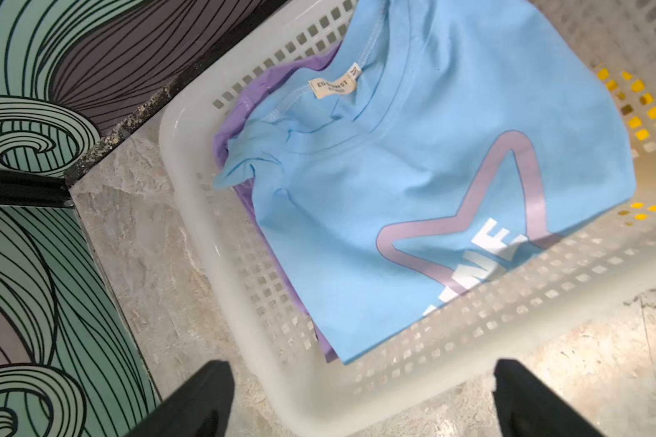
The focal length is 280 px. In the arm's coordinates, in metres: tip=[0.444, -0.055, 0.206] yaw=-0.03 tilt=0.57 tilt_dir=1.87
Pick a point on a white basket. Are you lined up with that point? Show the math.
White basket: pixel (640, 13)
Spot straight below the gripper: (394, 295)
Offset right in the image ≈ 0.166 m
Offset up in the image ≈ 0.180 m
Image right, in the arm's axes = (cos(yaw), sin(yaw)) = (cos(-0.03), sin(-0.03)) = (1.000, -0.030)
Image up, in the arm's axes = (-sin(yaw), cos(yaw)) = (0.030, 1.000)
Move = offset right * image right + offset up * image up = 0.166 * (1.000, -0.030) + 0.180 * (0.030, 1.000) = (0.171, 0.175) m
New position = tip + move = (0.444, -0.055) + (0.171, 0.175) = (0.615, 0.120) m
Distance to move = sqrt(0.171^2 + 0.175^2) = 0.245 m
Lined up (within 0.02 m)? 0.245 >= 0.02, so no
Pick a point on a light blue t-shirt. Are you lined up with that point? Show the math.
Light blue t-shirt: pixel (423, 178)
Spot straight below the gripper: (394, 295)
Offset right in the image ≈ 0.022 m
Offset up in the image ≈ 0.084 m
Image right, in the arm's axes = (cos(yaw), sin(yaw)) = (cos(-0.03), sin(-0.03)) = (1.000, -0.030)
Image up, in the arm's axes = (-sin(yaw), cos(yaw)) = (0.030, 1.000)
Move = offset right * image right + offset up * image up = 0.022 * (1.000, -0.030) + 0.084 * (0.030, 1.000) = (0.025, 0.083) m
New position = tip + move = (0.444, -0.055) + (0.025, 0.083) = (0.469, 0.028) m
Distance to move = sqrt(0.025^2 + 0.083^2) = 0.087 m
Lined up (within 0.02 m)? 0.087 >= 0.02, so no
